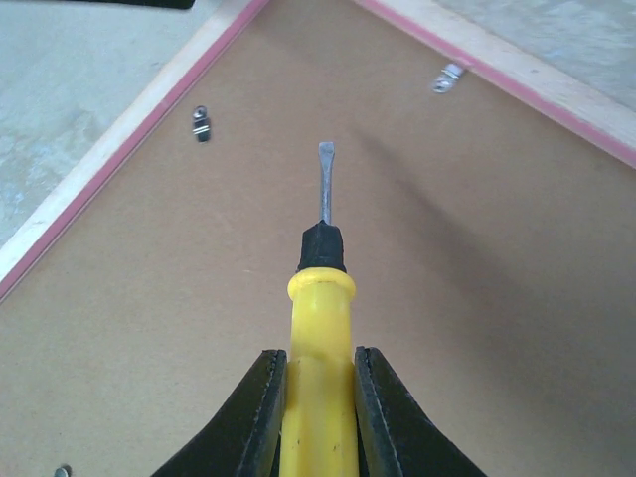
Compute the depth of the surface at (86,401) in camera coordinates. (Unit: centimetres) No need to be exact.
~19 centimeters.

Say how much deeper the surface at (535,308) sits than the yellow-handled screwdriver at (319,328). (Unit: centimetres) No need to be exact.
~7 centimeters.

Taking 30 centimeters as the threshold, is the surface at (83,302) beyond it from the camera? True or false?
False.

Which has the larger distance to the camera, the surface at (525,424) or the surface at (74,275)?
The surface at (74,275).

